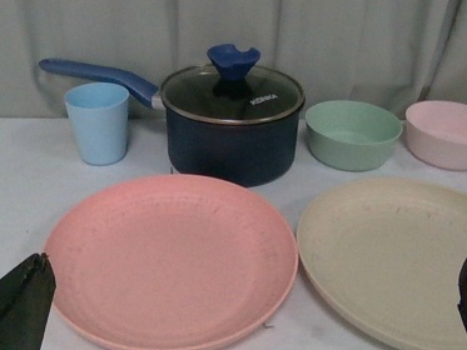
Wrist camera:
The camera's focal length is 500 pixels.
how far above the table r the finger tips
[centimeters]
26.5

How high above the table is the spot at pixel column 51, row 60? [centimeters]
10.2

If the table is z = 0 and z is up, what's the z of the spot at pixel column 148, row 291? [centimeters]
0.0

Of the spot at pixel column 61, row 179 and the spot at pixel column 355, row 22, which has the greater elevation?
spot at pixel column 355, row 22

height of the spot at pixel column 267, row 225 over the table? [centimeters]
2.2

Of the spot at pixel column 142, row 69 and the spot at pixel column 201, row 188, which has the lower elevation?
spot at pixel column 201, row 188

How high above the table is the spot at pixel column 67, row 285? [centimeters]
1.6

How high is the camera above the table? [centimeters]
33.6

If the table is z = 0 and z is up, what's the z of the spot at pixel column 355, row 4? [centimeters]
17.6

